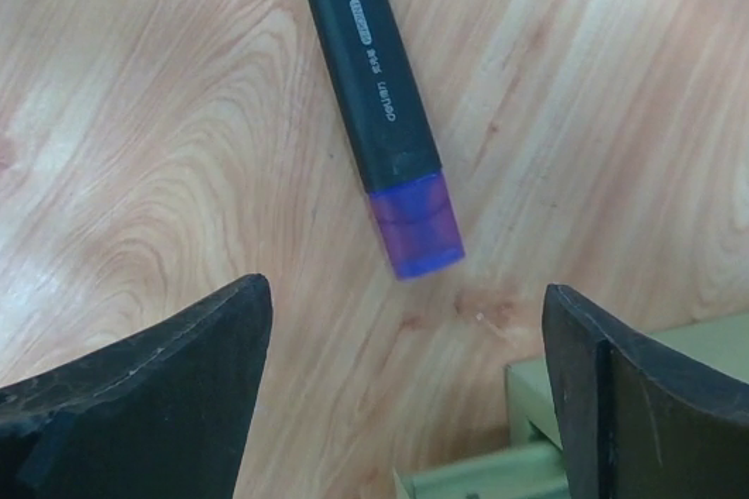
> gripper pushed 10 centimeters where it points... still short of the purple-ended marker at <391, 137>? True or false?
false
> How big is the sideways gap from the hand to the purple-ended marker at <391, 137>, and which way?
0.6 centimeters to the left
